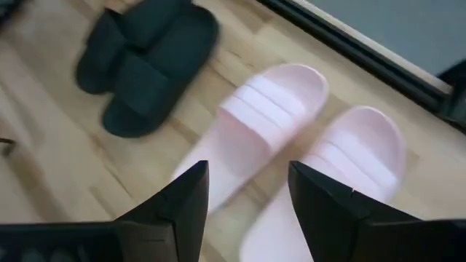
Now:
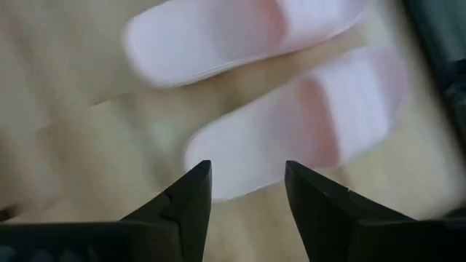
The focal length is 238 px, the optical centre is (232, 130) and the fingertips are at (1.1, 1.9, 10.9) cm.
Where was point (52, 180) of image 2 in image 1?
out of view
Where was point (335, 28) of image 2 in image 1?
[309, 115]
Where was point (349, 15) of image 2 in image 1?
[314, 100]
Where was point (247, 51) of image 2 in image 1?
[249, 165]
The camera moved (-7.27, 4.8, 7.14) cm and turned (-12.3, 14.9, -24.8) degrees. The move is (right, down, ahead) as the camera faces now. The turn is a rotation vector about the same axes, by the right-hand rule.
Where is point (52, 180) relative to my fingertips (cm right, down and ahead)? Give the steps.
In image 1: out of view, so can't triangulate
Depth ≈ 23.1 cm
Right of the camera ≈ -17.7 cm
Down from the camera ≈ 4.9 cm
Offset = (right, down, depth) - fingertips = (-17.7, 4.9, 23.1) - (1.1, 1.9, 10.9) = (-18.8, 3.0, 12.2) cm
Is that point where the fingertips would close? no
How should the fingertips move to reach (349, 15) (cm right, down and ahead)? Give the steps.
In image 1: (314, 100)
Lens distortion: small
Without the rotation = (314, 100) rotated by (12.3, -14.9, 24.8) degrees = (268, 75)
Parallax in x = 268 - 349 = -81 px
Pixels from centre = 268 - 232 = 36 px
Depth = (focal length * move right - pixels from centre * move ahead) / parallax = (238 * (-7.27) - 36 * 7.14) / (-81) = (-1730.26 - 257.04) / (-81) = -1987.3 / (-81) = 24.5 cm
Right of the camera ≈ 12.2 cm
Down from the camera ≈ -12.0 cm
Offset = (right, down, depth) - fingertips = (12.2, -12.0, 24.5) - (1.1, 1.9, 10.9) = (11.1, -13.9, 13.6) cm
Is that point where the fingertips would close? no
